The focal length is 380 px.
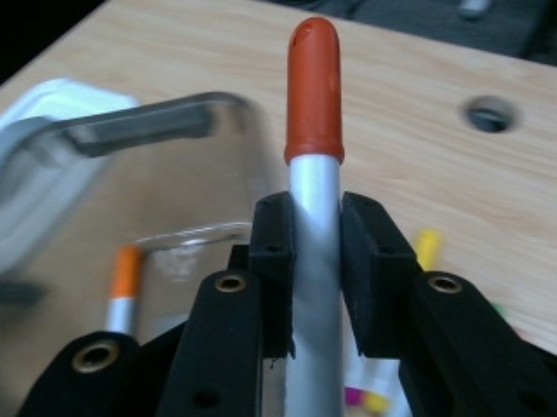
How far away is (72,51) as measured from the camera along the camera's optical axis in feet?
1.670

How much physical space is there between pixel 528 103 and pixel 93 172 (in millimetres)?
433

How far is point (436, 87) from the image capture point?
38.3 cm

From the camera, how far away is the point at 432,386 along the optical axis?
0.065 m

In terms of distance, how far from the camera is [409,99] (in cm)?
37.9

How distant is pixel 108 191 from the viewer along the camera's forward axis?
14.62 inches

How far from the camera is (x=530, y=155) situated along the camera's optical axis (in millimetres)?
327

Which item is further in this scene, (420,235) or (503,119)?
(503,119)

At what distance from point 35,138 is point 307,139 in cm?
21.0

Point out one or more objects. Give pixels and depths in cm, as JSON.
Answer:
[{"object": "red-capped marker", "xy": [314, 157], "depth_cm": 10.6}]

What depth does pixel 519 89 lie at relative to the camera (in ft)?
1.203

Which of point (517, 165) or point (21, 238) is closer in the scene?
point (517, 165)

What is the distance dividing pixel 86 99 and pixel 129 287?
266 millimetres

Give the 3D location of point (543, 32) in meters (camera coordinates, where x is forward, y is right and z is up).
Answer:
(0.932, 0.658, 0.439)

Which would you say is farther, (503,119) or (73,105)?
(73,105)

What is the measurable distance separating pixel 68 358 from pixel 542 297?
305mm

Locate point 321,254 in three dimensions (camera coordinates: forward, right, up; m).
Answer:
(0.096, 0.011, -0.012)

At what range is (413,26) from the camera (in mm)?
1361
